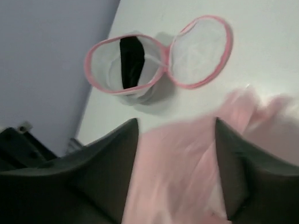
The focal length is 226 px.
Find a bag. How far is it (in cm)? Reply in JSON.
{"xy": [102, 68], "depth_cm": 50.6}
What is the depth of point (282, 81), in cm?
33.9
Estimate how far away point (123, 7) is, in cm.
79.4
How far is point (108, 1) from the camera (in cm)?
84.3
